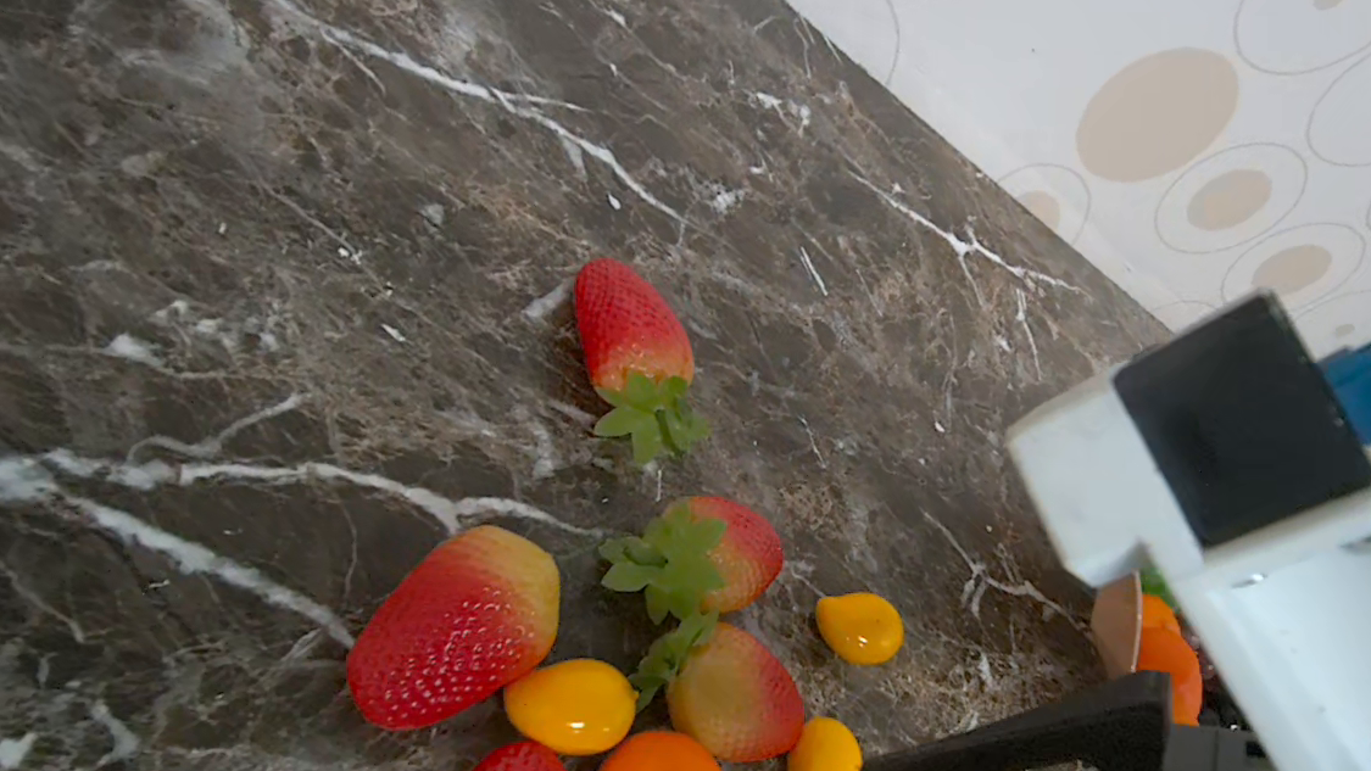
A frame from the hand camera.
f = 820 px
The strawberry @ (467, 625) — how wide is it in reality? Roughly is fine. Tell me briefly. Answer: The strawberry @ (467, 625) is approximately 4 centimeters in width.
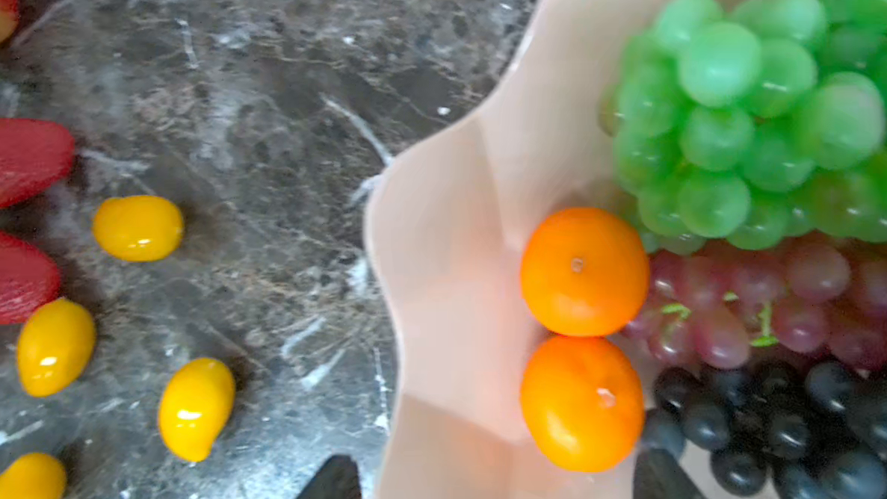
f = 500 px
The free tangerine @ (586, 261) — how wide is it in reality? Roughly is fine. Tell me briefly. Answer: The free tangerine @ (586, 261) is approximately 4 centimeters in width.
